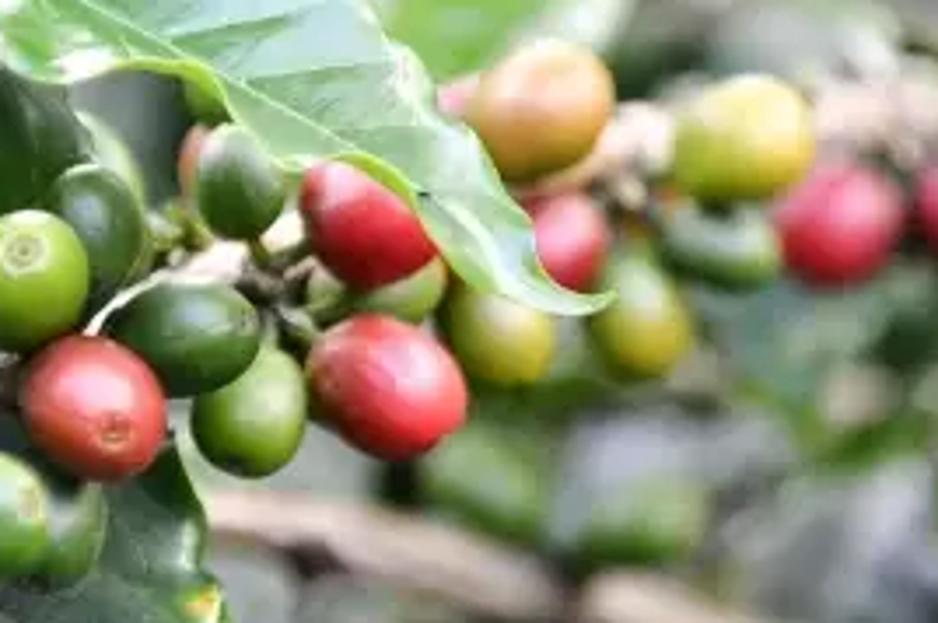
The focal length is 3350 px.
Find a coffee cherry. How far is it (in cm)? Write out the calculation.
Location: (386, 386)
Edges: (309, 351), (460, 425)
Span in pixels = √((460 - 309)² + (425 - 351)²) = 168 px
Actual span ≈ 1.5 cm
Distance = focal length · actual span / span in pixels = 3350 · 1.5 / 168 = 29.9 cm
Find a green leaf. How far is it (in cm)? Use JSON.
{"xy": [204, 26], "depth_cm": 29.0}
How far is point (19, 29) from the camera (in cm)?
28.4
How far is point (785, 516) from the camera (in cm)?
55.9
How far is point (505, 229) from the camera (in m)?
0.280
